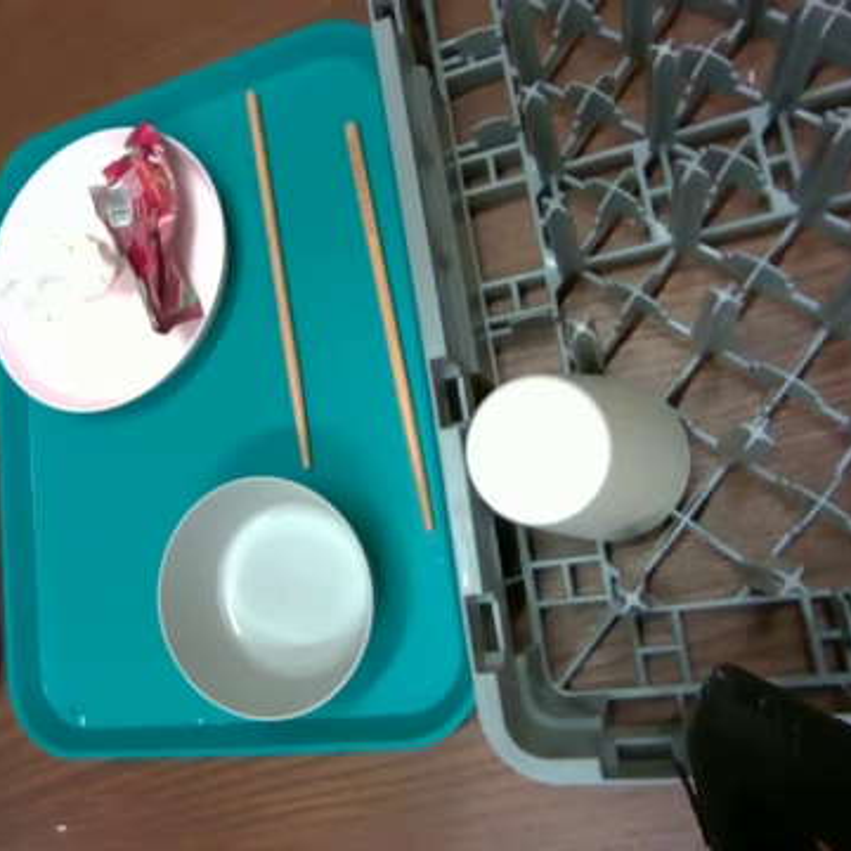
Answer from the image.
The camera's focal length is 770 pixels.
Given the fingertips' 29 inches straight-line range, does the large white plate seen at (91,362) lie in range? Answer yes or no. Yes.
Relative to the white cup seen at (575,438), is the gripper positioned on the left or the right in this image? left
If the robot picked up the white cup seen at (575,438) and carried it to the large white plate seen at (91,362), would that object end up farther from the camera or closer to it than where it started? farther
